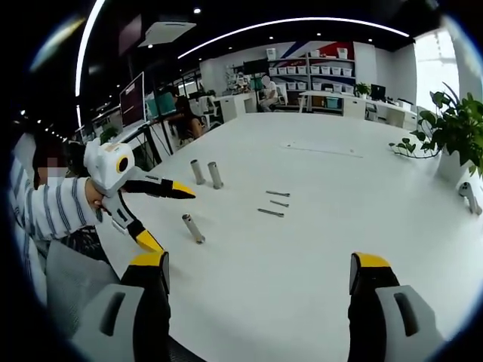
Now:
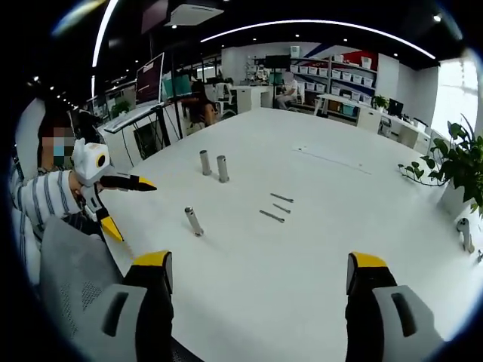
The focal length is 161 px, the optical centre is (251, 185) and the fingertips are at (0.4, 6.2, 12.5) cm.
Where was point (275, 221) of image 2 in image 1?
[274, 216]
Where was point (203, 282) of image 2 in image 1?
[208, 286]
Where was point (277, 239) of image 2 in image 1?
[276, 234]
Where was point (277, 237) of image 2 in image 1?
[276, 233]
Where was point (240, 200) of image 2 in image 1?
[236, 203]
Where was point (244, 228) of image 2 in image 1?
[243, 228]
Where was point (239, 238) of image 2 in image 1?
[240, 239]
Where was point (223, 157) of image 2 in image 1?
[214, 163]
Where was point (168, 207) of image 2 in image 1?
[167, 218]
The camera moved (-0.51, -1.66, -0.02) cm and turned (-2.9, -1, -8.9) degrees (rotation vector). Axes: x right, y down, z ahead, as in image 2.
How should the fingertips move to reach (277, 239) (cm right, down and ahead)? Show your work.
Match in image 1: (276, 234)
Lens distortion: small
With the camera's turn undone = (276, 234) rotated by (2.9, 1, 8.9) degrees = (271, 229)
Parallax in y = 229 - 239 = -10 px
Pixels from centre = 229 - 185 = 44 px
Depth = (focal length · move down - pixels from centre · move ahead) / parallax = (161 · (-1.66) - 44 · (-0.02)) / (-10) = (-267.26 - (-0.88)) / (-10) = -266.38 / (-10) = 26.6 cm
Right of the camera ≈ 4.4 cm
Down from the camera ≈ 9.5 cm
From the fingertips = (right, down, depth) - fingertips = (4.4, 9.5, 26.6) - (0.4, 6.2, 12.5) = (4.0, 3.3, 14.1) cm
Would the fingertips close on that exact spot? no
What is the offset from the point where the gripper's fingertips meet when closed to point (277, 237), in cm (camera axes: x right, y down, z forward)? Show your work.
Match in image 1: (276, 233)
Lens distortion: small
With the camera's turn undone = (276, 233) rotated by (2.9, 1, 8.9) degrees = (271, 228)
Parallax in y = 228 - 237 = -9 px, too small to triangulate
Depth by eye ≈ 25.9 cm
Right of the camera ≈ 4.3 cm
Down from the camera ≈ 8.9 cm
From the fingertips = (right, down, depth) - fingertips = (4.3, 8.9, 25.9) - (0.4, 6.2, 12.5) = (3.9, 2.7, 13.4) cm
Would the fingertips close on that exact spot? no
